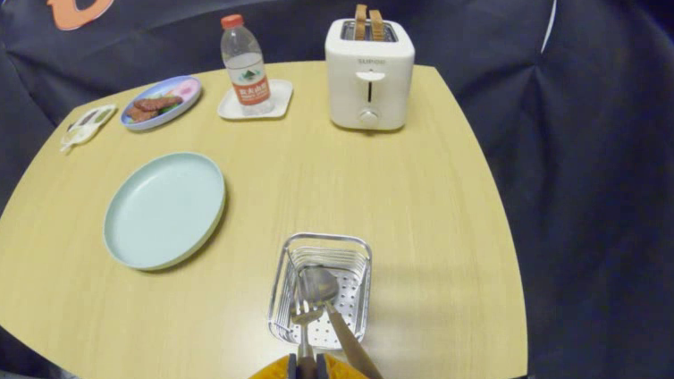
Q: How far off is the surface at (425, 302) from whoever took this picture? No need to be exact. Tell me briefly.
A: Relative to the camera, the surface at (425, 302) sits at a depth of 0.29 m.
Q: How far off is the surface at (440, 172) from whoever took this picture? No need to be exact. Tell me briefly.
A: Relative to the camera, the surface at (440, 172) sits at a depth of 0.42 m.
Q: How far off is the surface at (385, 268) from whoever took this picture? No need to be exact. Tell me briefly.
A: Relative to the camera, the surface at (385, 268) sits at a depth of 0.32 m.
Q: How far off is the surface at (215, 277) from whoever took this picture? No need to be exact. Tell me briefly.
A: Relative to the camera, the surface at (215, 277) sits at a depth of 0.31 m.
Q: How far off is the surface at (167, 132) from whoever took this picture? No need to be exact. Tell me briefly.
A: Relative to the camera, the surface at (167, 132) sits at a depth of 0.50 m.
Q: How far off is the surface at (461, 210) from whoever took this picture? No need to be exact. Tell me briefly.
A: Relative to the camera, the surface at (461, 210) sits at a depth of 0.37 m.
